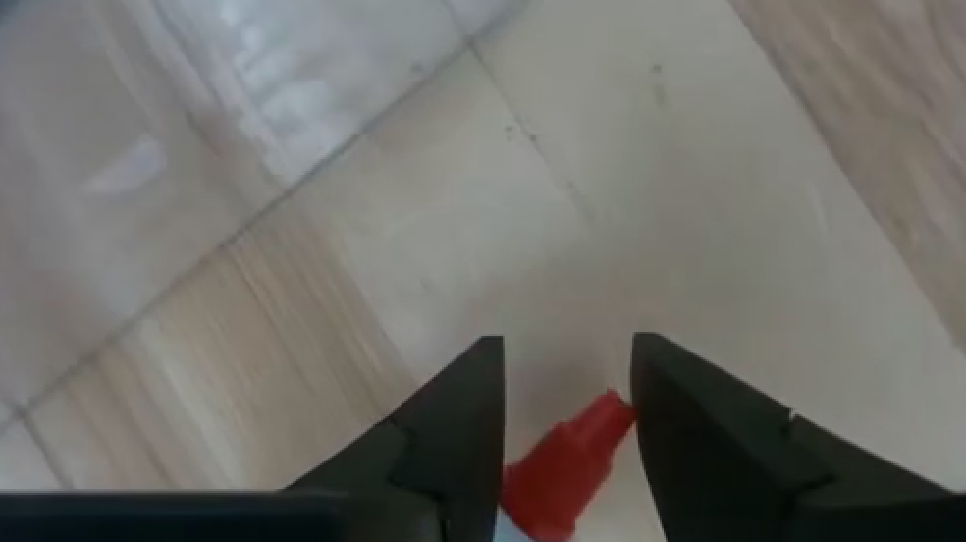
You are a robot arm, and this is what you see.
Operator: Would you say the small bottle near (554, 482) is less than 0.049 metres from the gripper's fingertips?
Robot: Yep.
